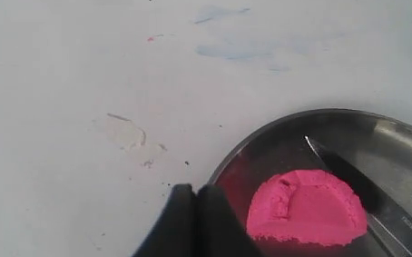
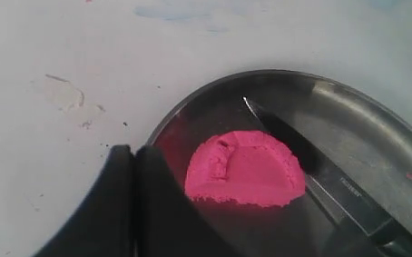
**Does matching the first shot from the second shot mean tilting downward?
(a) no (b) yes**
(a) no

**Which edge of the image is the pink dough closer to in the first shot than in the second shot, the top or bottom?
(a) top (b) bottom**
(b) bottom

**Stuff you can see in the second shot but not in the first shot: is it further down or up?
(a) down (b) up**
(a) down

